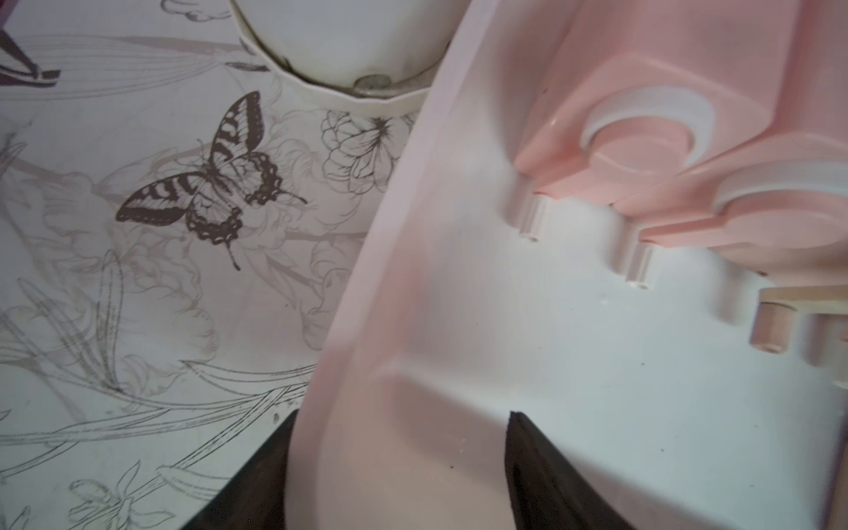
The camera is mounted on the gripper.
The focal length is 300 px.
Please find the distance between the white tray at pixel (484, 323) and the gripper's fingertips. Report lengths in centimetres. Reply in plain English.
I estimate 6.0 centimetres.
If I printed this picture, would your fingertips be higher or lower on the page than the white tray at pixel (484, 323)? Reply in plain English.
In the picture, the fingertips appear lower than the white tray at pixel (484, 323).
